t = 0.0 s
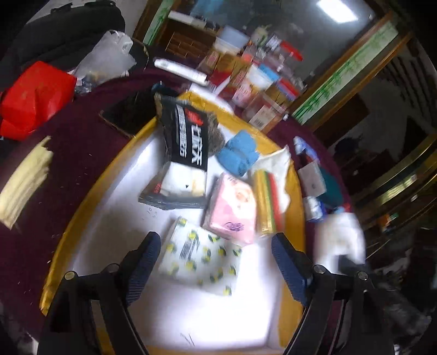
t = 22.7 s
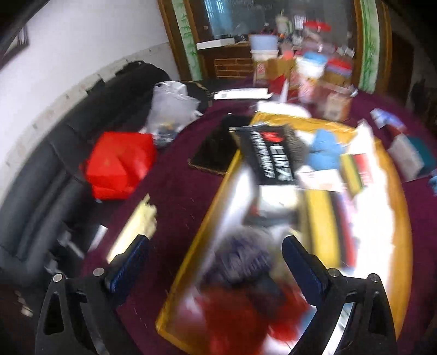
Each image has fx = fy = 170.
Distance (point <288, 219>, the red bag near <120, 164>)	23.9 in
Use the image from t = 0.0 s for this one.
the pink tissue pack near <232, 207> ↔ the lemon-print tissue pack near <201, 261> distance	2.7 in
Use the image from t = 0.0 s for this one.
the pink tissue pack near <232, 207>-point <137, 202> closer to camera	point <137, 202>
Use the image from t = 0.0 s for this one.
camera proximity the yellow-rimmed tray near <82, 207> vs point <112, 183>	the yellow-rimmed tray near <82, 207>
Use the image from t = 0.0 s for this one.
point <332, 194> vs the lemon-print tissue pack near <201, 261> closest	the lemon-print tissue pack near <201, 261>
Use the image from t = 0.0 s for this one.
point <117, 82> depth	8.2 in
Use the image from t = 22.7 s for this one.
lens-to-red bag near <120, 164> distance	22.1 in
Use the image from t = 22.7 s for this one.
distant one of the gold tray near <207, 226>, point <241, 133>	point <241, 133>
